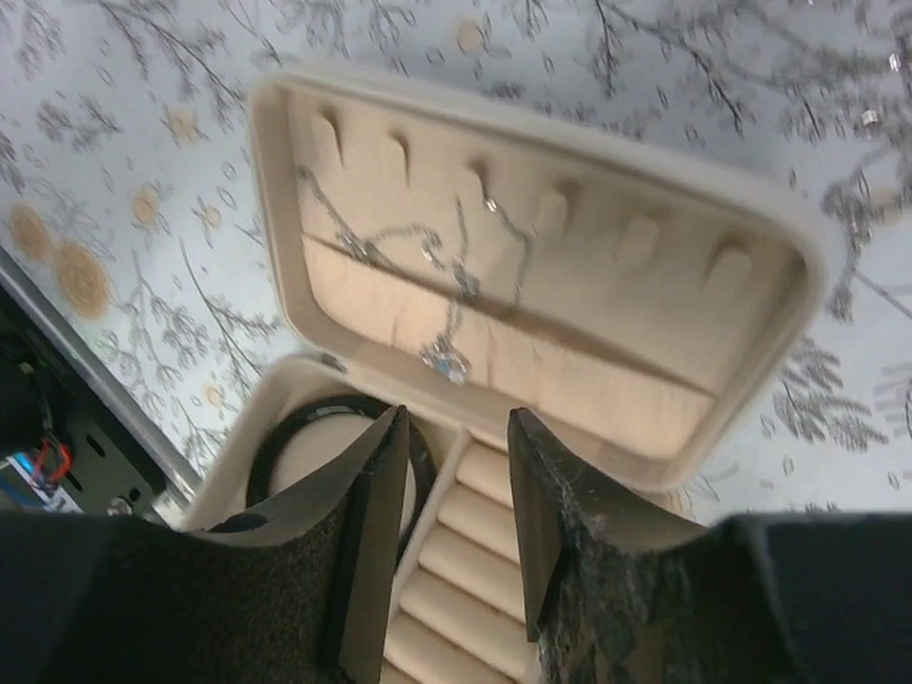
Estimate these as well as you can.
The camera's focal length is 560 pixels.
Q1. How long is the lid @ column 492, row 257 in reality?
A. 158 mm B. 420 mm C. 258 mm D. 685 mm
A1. A. 158 mm

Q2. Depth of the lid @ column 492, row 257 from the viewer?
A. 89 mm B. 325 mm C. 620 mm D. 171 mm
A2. D. 171 mm

